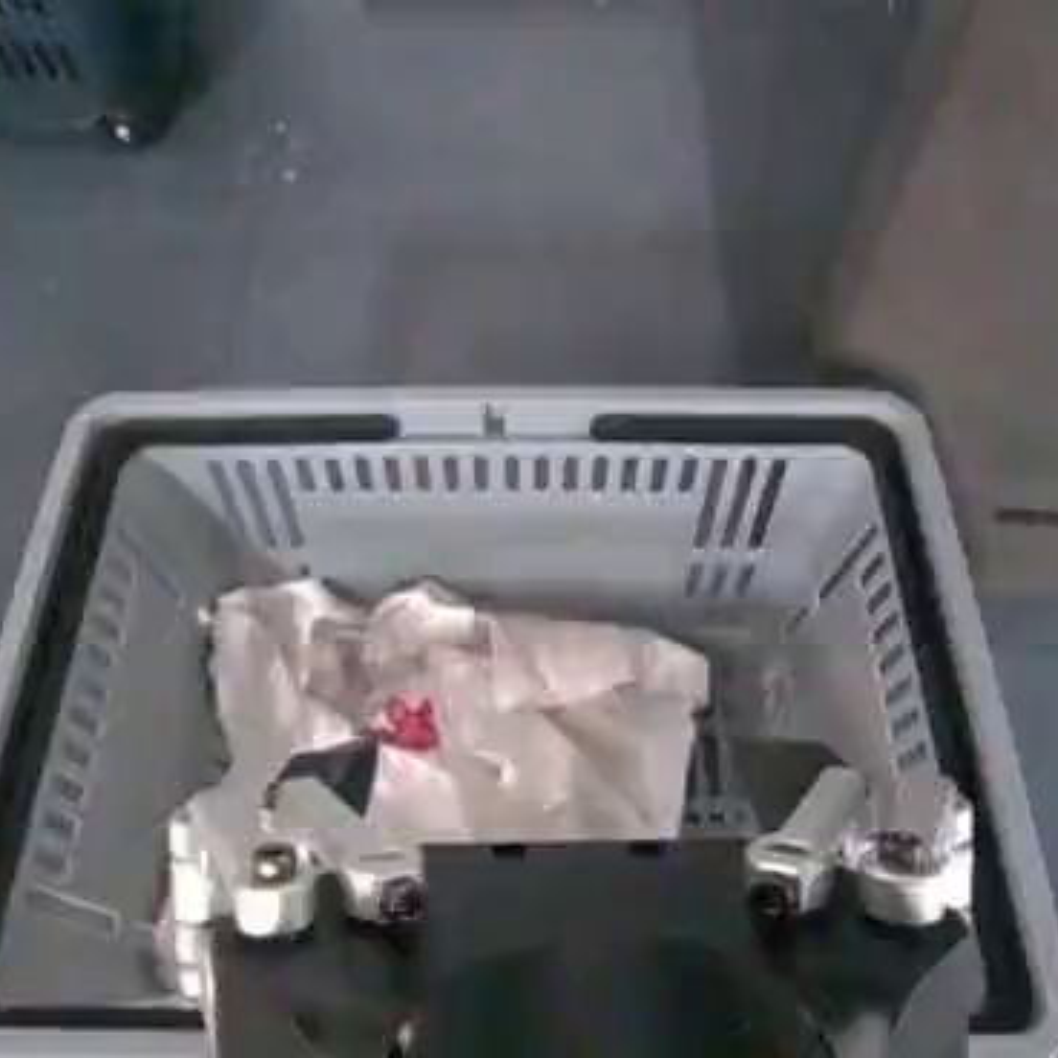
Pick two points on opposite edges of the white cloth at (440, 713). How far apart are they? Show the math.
True size ≈ 26.9 cm
Endpoints: (220, 708), (692, 719)
Size in the image = sqrt((692 - 220)^2 + (719 - 708)^2) = 472 px
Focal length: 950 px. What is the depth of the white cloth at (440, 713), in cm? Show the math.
Distance = focal length * true size / size in the image = 950 * 26.9 / 472 = 54.1 cm
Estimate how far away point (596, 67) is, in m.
0.93
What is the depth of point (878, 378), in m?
0.51
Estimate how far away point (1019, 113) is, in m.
0.36
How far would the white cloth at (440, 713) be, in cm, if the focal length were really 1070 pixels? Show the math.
Distance = focal length * true size / size in the image = 1070 * 26.9 / 472 = 61.0 cm
